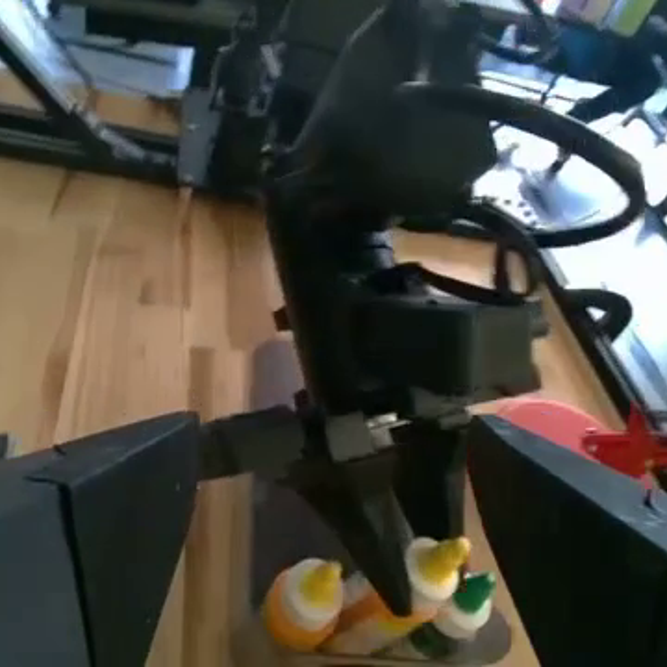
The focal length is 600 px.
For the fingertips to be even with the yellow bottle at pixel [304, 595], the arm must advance 13.0 cm.
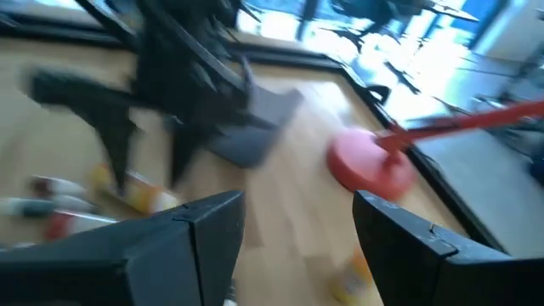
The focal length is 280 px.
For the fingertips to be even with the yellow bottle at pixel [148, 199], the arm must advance 16.3 cm.
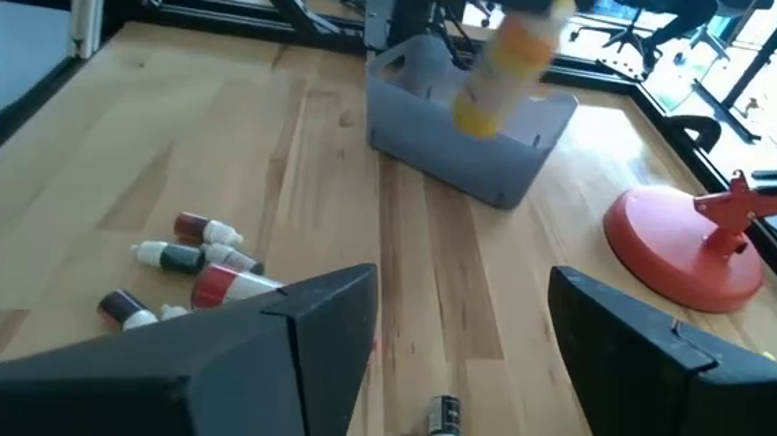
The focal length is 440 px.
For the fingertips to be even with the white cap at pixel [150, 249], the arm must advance 17.7 cm.
